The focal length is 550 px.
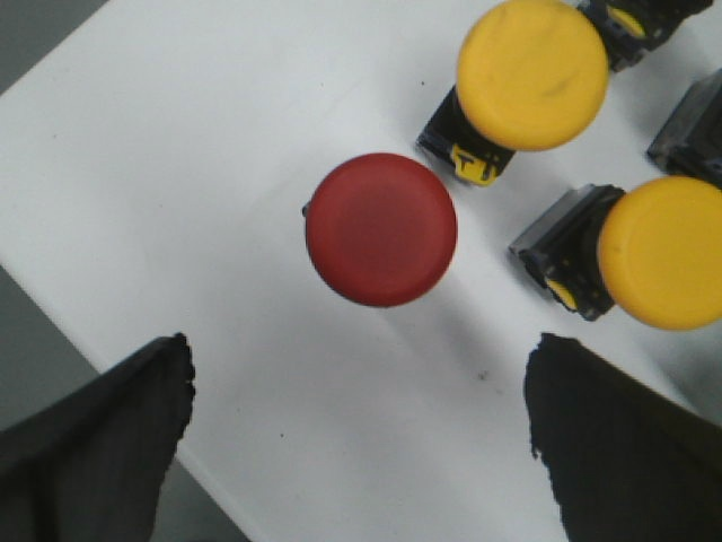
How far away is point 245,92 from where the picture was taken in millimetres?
209

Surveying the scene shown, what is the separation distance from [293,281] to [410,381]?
58 millimetres

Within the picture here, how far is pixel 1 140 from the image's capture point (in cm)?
20.6

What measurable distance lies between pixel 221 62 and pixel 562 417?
0.561ft

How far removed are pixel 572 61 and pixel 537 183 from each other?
80 mm

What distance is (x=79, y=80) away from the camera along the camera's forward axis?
0.680 feet

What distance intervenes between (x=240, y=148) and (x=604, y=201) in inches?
5.07

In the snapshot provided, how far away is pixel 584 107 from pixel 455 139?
4.6 centimetres

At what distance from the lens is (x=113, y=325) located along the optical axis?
0.207m

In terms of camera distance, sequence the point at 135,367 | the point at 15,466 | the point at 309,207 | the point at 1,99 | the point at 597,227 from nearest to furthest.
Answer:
the point at 15,466, the point at 135,367, the point at 309,207, the point at 597,227, the point at 1,99

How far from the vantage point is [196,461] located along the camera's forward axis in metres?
0.209

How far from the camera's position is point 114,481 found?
0.270 ft

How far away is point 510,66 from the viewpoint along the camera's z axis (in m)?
0.138

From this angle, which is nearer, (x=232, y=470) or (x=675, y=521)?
(x=675, y=521)

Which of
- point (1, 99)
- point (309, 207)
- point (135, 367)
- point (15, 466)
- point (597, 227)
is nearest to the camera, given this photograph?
point (15, 466)

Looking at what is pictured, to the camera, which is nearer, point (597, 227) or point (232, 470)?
point (597, 227)

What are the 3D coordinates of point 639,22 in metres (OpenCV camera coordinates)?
(0.088, -0.071, 0.176)

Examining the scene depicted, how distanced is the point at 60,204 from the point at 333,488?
0.482 ft

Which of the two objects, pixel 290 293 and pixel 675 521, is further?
pixel 290 293

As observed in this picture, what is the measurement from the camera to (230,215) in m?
0.209

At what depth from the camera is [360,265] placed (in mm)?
136

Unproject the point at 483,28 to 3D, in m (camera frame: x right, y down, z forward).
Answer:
(0.030, -0.054, 0.139)

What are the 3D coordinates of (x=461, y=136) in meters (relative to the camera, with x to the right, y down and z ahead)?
(0.032, -0.035, 0.175)
